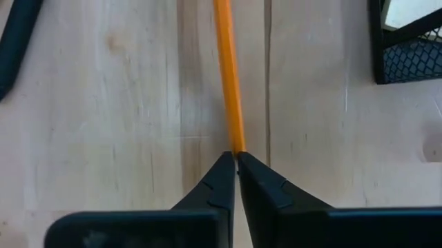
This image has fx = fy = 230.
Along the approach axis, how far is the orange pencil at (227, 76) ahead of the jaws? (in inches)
0.4 inches.
